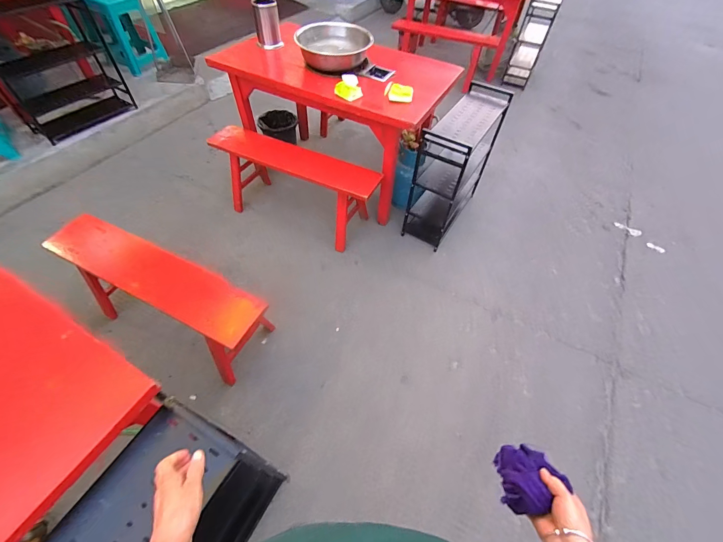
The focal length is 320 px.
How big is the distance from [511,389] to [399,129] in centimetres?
121.6

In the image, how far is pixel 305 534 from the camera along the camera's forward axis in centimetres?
26.6

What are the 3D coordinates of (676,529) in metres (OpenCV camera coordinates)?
(1.087, 0.891, 1.097)

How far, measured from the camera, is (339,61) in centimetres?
149.5

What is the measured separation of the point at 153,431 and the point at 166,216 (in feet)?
5.05

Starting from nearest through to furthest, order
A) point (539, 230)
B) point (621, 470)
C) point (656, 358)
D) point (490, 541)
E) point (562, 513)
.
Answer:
1. point (562, 513)
2. point (490, 541)
3. point (621, 470)
4. point (656, 358)
5. point (539, 230)

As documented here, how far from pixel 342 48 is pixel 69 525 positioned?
6.294ft

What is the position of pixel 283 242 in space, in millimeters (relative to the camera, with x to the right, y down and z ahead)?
(-445, -164, 1808)

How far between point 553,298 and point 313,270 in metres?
1.24

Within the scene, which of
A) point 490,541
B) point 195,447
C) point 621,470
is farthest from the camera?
point 621,470

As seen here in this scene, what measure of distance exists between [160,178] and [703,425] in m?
3.05

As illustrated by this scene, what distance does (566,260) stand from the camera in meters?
1.77

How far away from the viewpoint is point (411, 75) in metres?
1.62

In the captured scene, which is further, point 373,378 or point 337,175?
point 337,175

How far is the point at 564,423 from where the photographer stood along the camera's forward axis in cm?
128.4

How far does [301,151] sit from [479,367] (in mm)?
1393

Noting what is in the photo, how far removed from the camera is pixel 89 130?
2.10 m

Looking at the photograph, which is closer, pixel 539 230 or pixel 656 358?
pixel 656 358

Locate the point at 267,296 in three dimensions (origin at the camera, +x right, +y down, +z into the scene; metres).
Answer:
(-0.474, 0.128, 1.607)

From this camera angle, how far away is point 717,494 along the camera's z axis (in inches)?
45.33

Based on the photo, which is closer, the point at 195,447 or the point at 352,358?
the point at 195,447

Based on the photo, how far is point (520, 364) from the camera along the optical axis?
1426mm

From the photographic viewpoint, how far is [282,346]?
1.46 m
